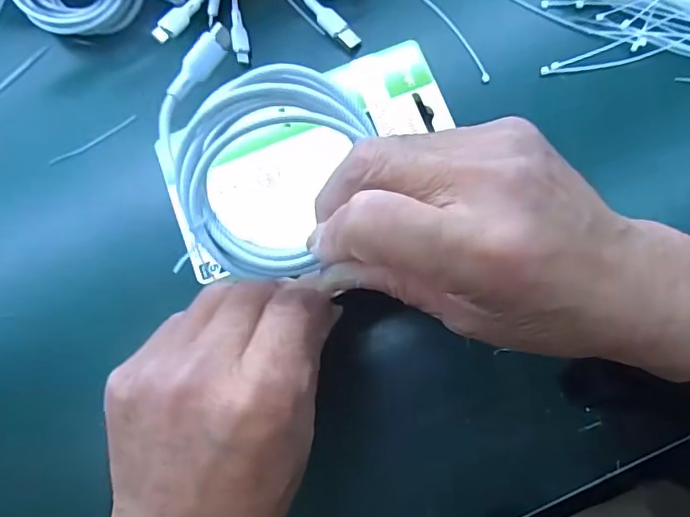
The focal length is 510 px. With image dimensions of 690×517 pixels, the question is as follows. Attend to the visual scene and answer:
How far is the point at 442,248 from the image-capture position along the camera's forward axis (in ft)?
0.495

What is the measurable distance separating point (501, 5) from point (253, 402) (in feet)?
1.031

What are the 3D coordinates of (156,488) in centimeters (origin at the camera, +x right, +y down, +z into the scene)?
(-6.8, 8.5, 19.3)

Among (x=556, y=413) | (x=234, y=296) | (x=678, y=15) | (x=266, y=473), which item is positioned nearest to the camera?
(x=266, y=473)

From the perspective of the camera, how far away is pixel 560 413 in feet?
0.952

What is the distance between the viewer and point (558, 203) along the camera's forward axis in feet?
0.546

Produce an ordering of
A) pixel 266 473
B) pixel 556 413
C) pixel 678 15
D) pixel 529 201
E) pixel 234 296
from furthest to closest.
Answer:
pixel 678 15 → pixel 556 413 → pixel 234 296 → pixel 266 473 → pixel 529 201

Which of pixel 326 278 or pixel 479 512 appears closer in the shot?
pixel 326 278

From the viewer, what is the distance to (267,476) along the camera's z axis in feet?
0.621

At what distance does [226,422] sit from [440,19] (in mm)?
298

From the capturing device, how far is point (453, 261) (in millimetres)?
152

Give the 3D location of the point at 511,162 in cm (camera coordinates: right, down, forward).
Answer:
(5.4, -3.1, 16.2)

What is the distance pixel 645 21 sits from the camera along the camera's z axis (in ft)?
1.063

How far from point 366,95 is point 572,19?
152 mm

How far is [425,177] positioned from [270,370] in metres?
0.088

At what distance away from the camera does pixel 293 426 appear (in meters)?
0.195

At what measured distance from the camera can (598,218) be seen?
17.7 centimetres

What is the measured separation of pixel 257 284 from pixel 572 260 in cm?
12.6

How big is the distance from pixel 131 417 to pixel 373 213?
12.4 centimetres

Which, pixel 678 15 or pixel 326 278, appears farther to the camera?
pixel 678 15

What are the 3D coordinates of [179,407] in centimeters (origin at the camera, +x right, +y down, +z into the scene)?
(-5.7, 5.2, 18.4)

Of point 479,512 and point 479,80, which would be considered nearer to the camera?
point 479,512

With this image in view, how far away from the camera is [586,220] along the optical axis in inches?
6.76
